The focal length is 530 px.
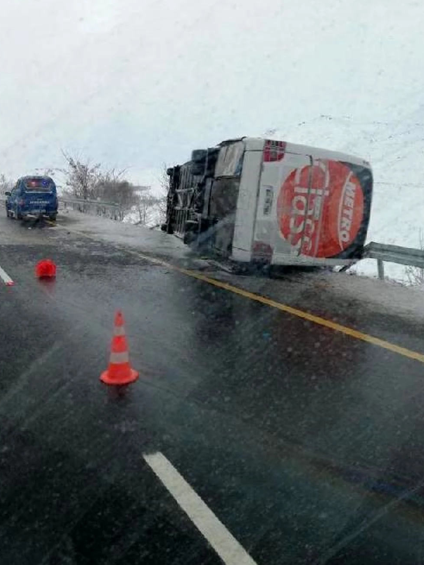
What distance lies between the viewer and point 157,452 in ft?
11.5

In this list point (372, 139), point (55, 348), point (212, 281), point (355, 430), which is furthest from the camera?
point (372, 139)

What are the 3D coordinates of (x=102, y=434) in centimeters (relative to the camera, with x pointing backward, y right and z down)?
(-375, -78, 107)

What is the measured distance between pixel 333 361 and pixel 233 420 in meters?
1.75

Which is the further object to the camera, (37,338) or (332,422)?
(37,338)

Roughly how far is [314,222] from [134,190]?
3210cm

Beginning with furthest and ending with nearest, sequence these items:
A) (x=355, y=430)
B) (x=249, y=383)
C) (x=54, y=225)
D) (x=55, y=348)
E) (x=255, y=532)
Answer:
(x=54, y=225) > (x=55, y=348) > (x=249, y=383) > (x=355, y=430) > (x=255, y=532)

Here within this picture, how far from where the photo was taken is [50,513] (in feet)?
9.52

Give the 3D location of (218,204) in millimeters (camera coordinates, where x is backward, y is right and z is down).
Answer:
(-11555, 146, -1711)

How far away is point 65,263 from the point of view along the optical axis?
11.4 meters

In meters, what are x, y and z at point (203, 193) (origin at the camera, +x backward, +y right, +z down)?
(-12.43, -0.20, -2.11)

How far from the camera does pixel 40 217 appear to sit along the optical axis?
24.0 metres

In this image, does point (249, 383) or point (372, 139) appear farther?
point (372, 139)

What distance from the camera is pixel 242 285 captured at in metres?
9.45

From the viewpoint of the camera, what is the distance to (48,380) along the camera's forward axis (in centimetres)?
473

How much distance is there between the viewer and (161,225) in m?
16.4

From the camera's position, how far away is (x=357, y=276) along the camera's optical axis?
37.0ft

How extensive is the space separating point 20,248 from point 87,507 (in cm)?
1167

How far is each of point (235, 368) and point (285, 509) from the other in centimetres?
222

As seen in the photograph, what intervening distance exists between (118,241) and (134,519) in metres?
13.6

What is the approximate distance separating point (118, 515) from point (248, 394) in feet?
5.99

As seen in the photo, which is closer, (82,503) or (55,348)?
(82,503)

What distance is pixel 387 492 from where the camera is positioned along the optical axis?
3154mm
